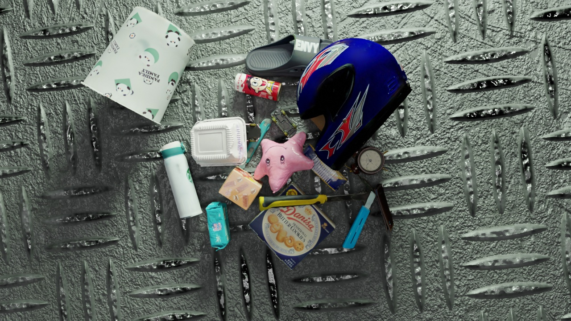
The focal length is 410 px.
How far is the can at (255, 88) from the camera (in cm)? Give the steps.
Opposite edges: (234, 80), (279, 92)
Actual span parallel to the image plane ≈ 13.5 cm
Span in the image = √((279 − 234)² + (92 − 80)²) = 47 px
Depth = focal length × actual span / span in the image = 410 × 13.5 / 47 = 117.8 cm
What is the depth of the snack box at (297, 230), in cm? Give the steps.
Opposite edges: (270, 249), (316, 205)
Actual span parallel to the image plane ≈ 18.5 cm
Span in the image = √((316 − 270)² + (249 − 205)²) = 64 px
Depth = focal length × actual span / span in the image = 410 × 18.5 / 64 = 118.5 cm
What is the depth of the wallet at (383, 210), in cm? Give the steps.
Opposite edges: (377, 184), (391, 230)
Actual span parallel to the image plane ≈ 13.4 cm
Span in the image = √((391 − 377)² + (230 − 184)²) = 48 px
Depth = focal length × actual span / span in the image = 410 × 13.4 / 48 = 114.5 cm
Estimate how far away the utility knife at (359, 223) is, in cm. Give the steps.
Opposite edges: (374, 193), (346, 248)
Actual span parallel to the image plane ≈ 17.5 cm
Span in the image = √((374 − 346)² + (248 − 193)²) = 62 px
Depth = focal length × actual span / span in the image = 410 × 17.5 / 62 = 115.7 cm
